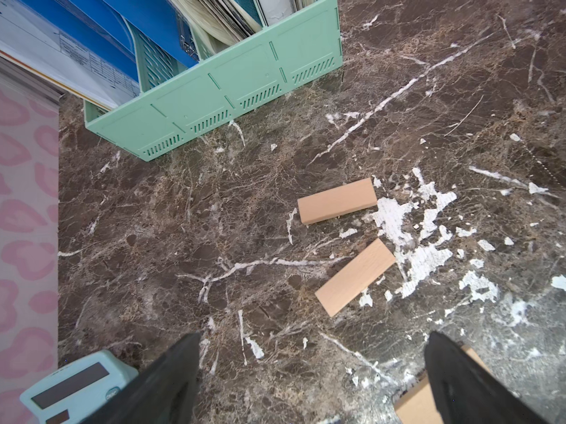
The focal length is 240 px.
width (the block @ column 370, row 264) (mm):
29
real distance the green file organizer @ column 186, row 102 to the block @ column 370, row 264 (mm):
291
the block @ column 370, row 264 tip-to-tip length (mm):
89
